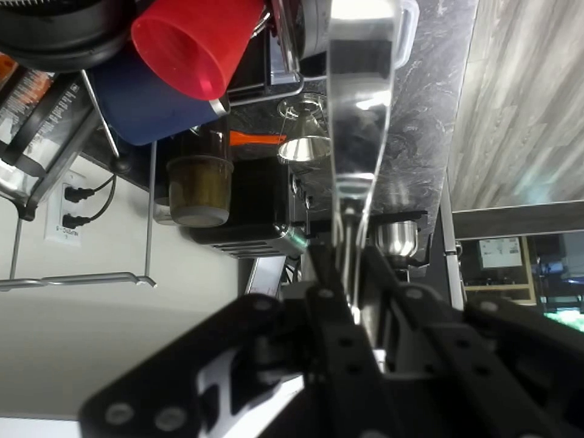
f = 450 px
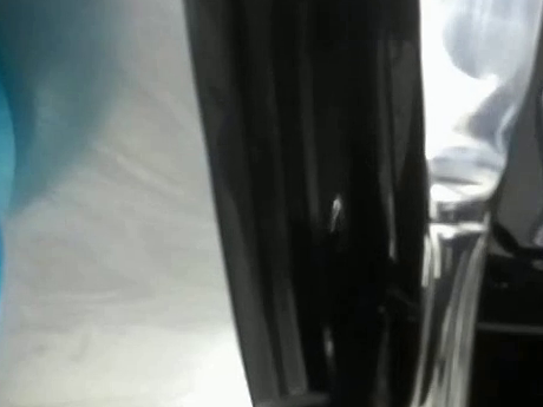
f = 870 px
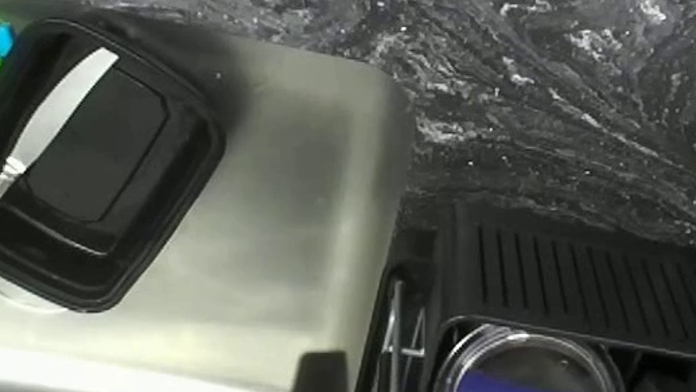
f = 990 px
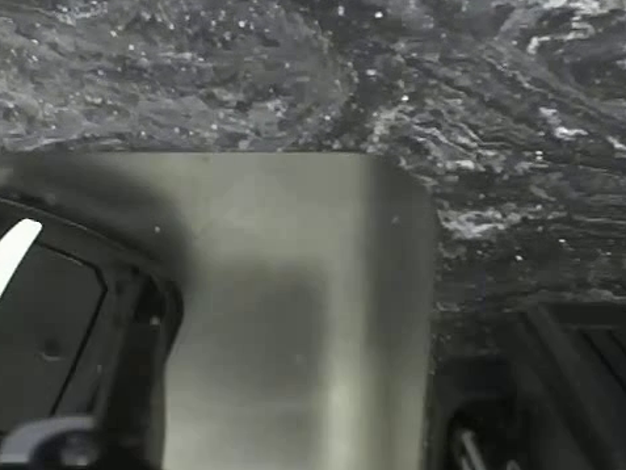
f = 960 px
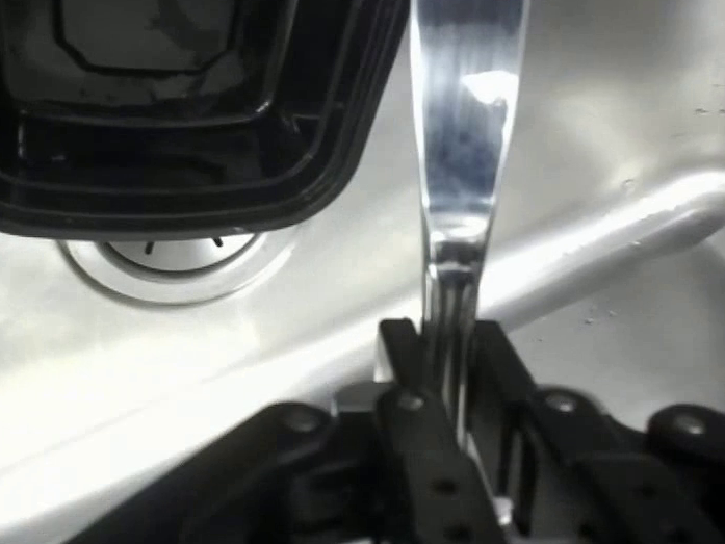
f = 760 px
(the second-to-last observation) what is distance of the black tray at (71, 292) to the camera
~22.3 inches
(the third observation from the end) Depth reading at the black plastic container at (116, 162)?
~29.8 inches
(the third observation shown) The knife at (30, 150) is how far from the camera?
~29.3 inches
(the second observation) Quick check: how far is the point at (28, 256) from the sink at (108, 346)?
~1.2 inches
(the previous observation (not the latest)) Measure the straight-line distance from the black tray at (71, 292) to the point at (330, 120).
~9.3 inches
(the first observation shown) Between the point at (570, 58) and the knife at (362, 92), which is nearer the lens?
The knife at (362, 92)
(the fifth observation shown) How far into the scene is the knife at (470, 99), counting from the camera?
~5.4 inches
